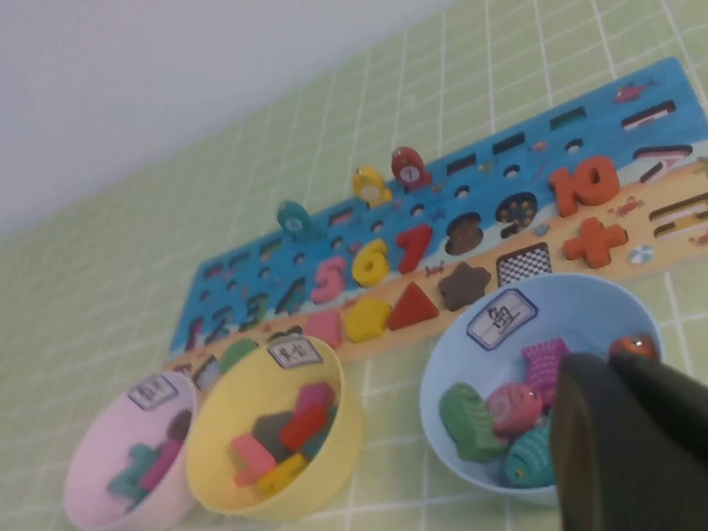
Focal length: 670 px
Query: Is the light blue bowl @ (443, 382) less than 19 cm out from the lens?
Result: Nope.
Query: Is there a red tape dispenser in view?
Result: Nope.
